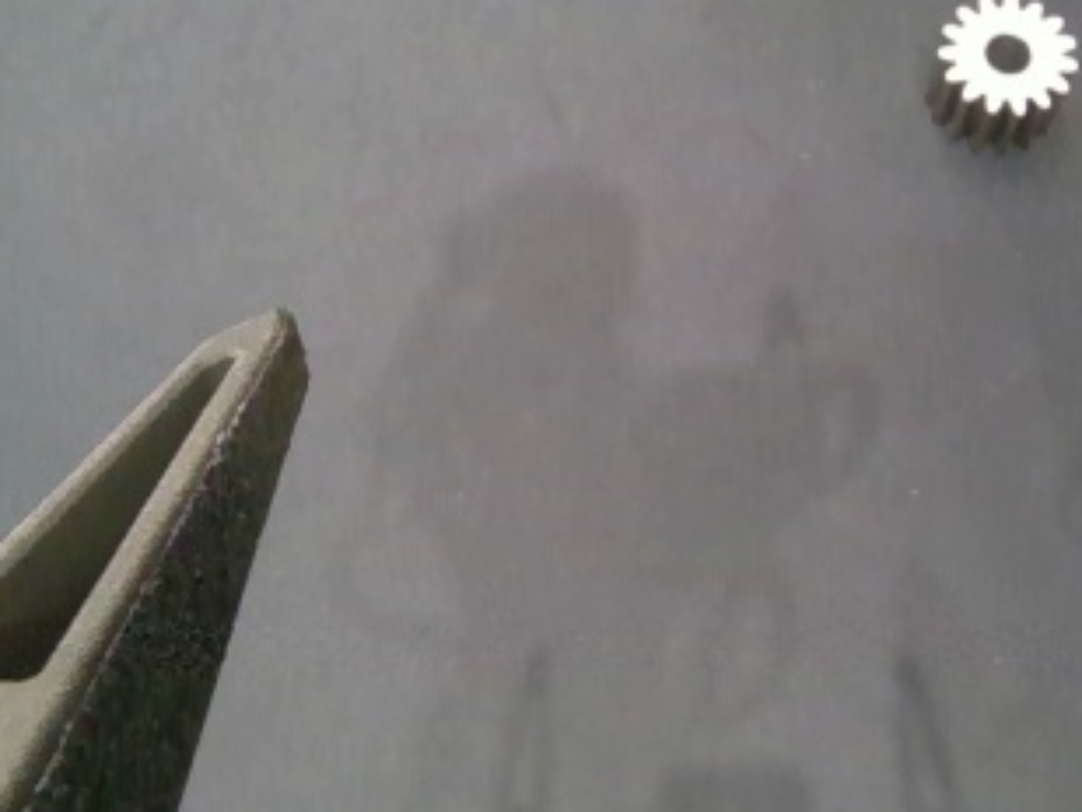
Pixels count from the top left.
Check whether the gear at pixel (1006,57) measures more than 2cm from side to side.
[a] Yes
[b] No

a

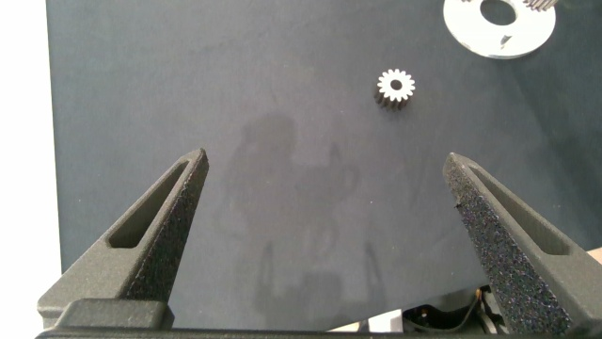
Check whether the smaller gear at pixel (396,88) measures more than 2cm from side to side.
[a] Yes
[b] No

a

